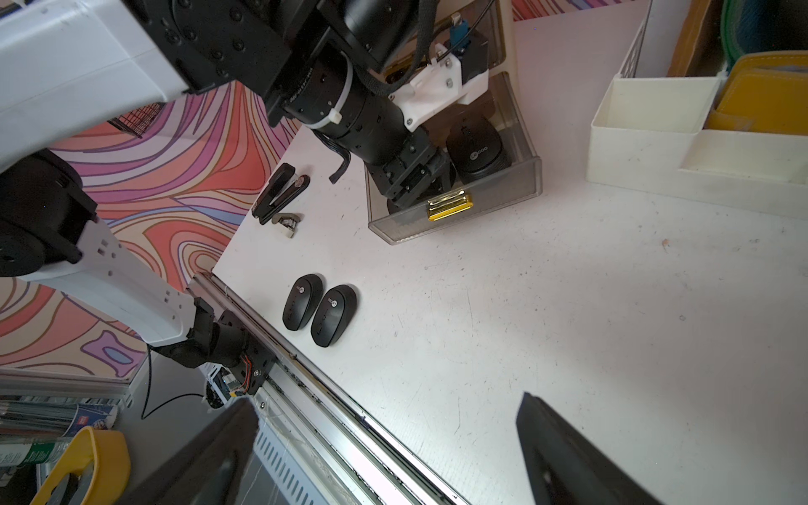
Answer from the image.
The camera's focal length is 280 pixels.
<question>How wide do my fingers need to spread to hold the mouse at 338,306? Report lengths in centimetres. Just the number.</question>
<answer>5.6</answer>
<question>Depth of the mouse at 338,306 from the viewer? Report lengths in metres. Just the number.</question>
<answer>0.444</answer>
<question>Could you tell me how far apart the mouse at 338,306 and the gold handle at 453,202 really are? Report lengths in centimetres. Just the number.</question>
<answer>23.7</answer>
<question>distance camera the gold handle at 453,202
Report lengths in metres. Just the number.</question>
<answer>0.320</answer>
